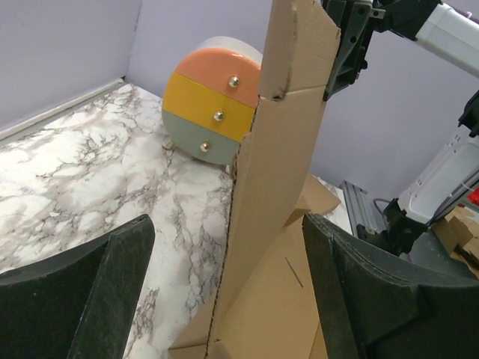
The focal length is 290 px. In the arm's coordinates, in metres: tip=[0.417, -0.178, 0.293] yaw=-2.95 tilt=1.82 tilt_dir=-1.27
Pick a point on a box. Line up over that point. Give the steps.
Box: at (300, 59)
Going straight down, the gripper lands: below the picture
Gap right in the picture ≈ 0.019 m
Gap up in the picture ≈ 0.088 m
Picture right, in the arm's axes = (cos(yaw), sin(yaw)) = (cos(-2.95), sin(-2.95)) = (-0.982, -0.190)
Picture up, in the arm's axes = (-sin(yaw), cos(yaw)) = (0.190, -0.982)
Move = gap right * picture right + gap up * picture up = 0.019 * (-0.982, -0.190) + 0.088 * (0.190, -0.982) = (-0.002, -0.090) m
Target = tip + move = (0.417, -0.178) + (-0.002, -0.090) = (0.415, -0.268) m
Length of the move = sqrt((-0.002)^2 + (-0.090)^2) = 0.090 m
Lined up already (within 0.02 m)? 0.090 >= 0.02, so no
